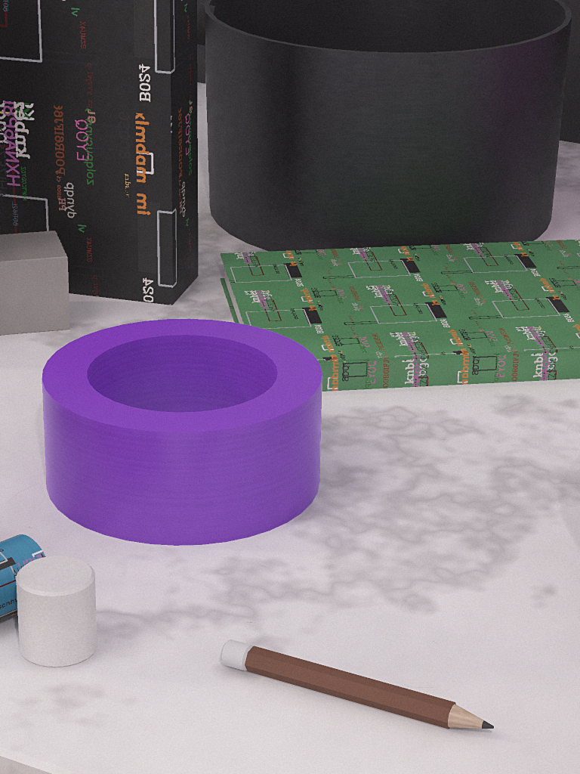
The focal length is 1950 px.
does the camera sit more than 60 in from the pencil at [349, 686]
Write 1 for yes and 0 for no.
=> 0
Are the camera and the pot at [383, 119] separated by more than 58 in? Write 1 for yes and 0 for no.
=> 0
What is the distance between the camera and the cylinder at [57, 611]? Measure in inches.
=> 25.9 in
